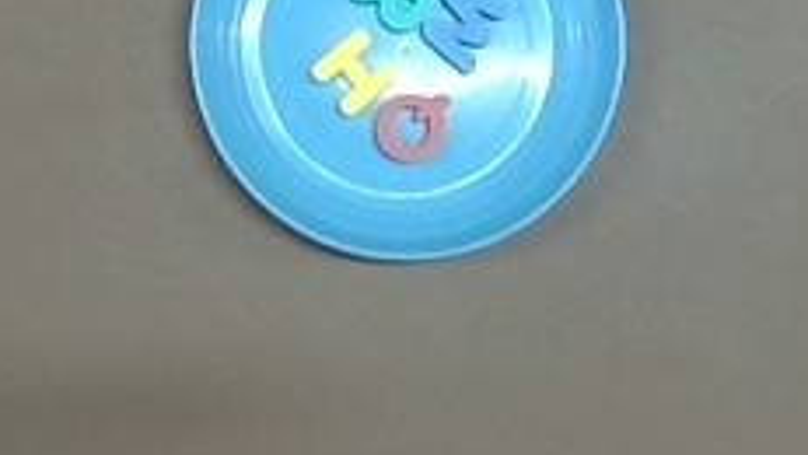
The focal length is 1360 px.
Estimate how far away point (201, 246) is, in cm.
63.4
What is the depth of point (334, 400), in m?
0.637
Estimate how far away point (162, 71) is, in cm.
63.1
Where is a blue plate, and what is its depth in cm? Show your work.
Position in the image: (278, 89)
Opposite edges: (190, 43), (624, 43)
Size in pixels = 624 - 190 = 434 px
Physical size ≈ 19.6 cm
Distance = focal length · physical size / size in pixels = 1360 · 19.6 / 434 = 61.4 cm
